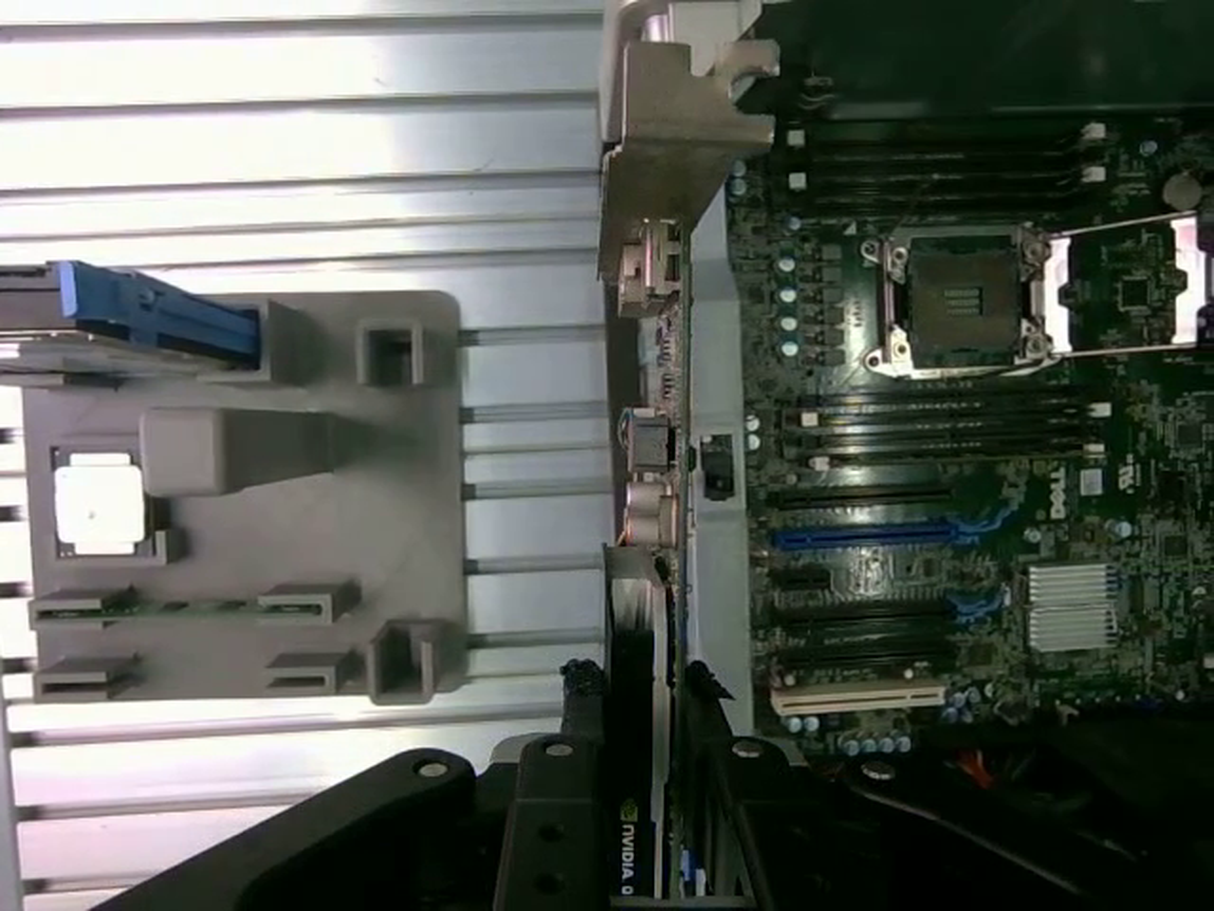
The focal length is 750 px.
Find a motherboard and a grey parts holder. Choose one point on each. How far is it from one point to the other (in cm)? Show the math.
Motherboard: pixel (979, 355), depth ≈ 37.5 cm
Grey parts holder: pixel (348, 596), depth ≈ 38.5 cm
Offset in the image plane ≈ 34.5 cm
Depth offset = 38.5 - 37.5 = 1.0 cm
Straight-line distance = √(offset in the image plane² + depth offset²) = √(34.5² + 1.0²) = 34.5 cm
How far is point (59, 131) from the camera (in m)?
0.376
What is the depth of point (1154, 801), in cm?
30.1
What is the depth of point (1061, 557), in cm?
38.4
